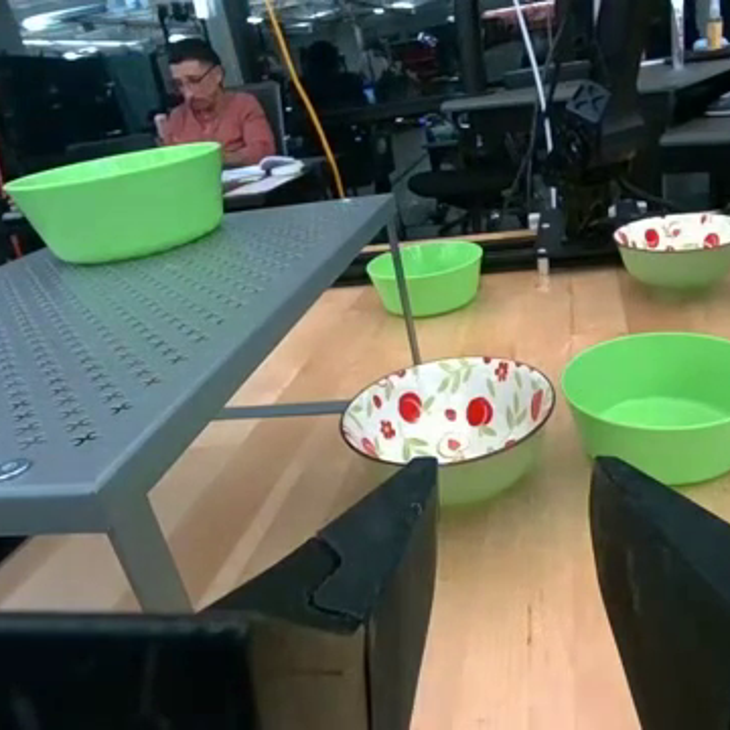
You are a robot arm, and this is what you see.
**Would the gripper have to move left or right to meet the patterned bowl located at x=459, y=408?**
From what I can see, left.

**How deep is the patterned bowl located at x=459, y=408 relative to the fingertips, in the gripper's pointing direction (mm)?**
The patterned bowl located at x=459, y=408 is 297mm ahead.

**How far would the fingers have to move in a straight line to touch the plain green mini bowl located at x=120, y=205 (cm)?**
The fingertips are 32.2cm from the plain green mini bowl located at x=120, y=205.

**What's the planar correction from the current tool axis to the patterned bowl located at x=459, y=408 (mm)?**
The sideways and vertical offset from the gripper's axis to the patterned bowl located at x=459, y=408 is 10mm to the left and 112mm down.

